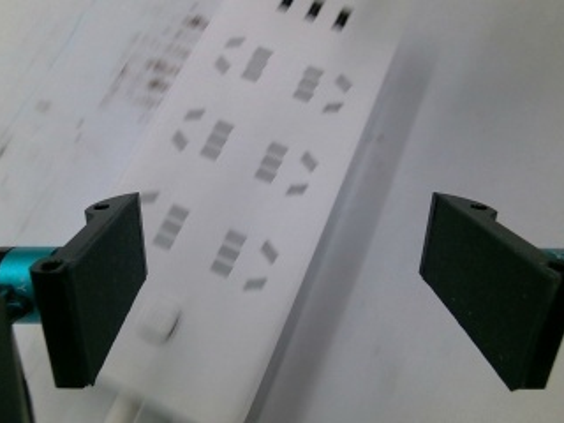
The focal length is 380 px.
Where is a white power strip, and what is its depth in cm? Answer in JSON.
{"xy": [238, 166], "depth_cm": 16.0}
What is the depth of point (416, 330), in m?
0.169
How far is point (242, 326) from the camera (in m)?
0.142
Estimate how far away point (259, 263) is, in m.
0.149
